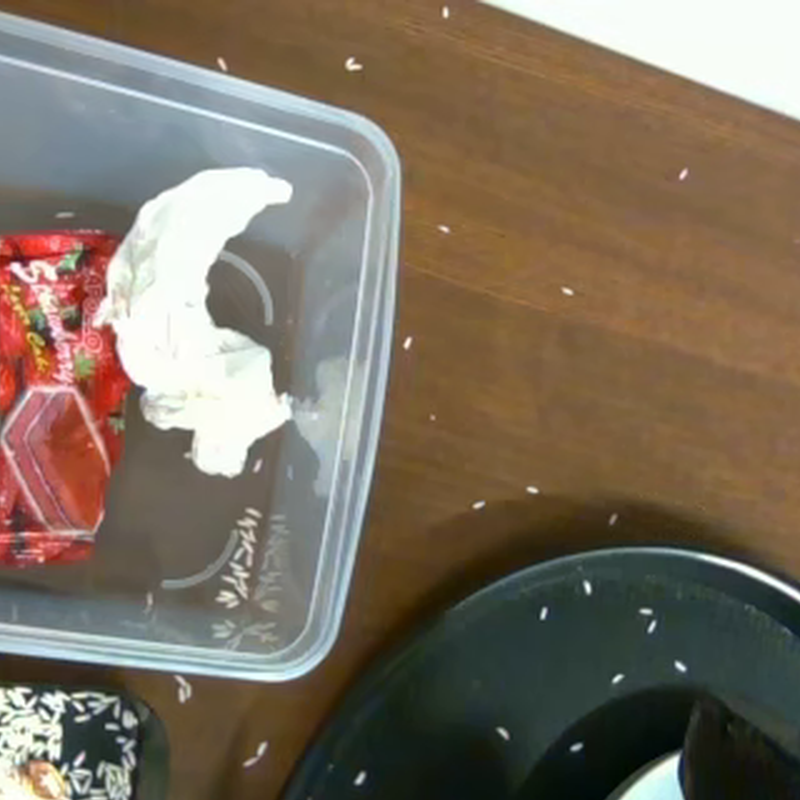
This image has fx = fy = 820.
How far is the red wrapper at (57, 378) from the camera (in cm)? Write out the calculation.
Real span ≈ 13.2 cm
Opposite edges: (54, 561), (60, 234)
Apparent span = √((60 − 54)² + (561 − 234)²) = 327 px
Distance = focal length × real span / apparent span = 820 × 13.2 / 327 = 33.1 cm
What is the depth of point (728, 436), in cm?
40.6
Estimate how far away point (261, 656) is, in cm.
24.8
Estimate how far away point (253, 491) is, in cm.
34.7
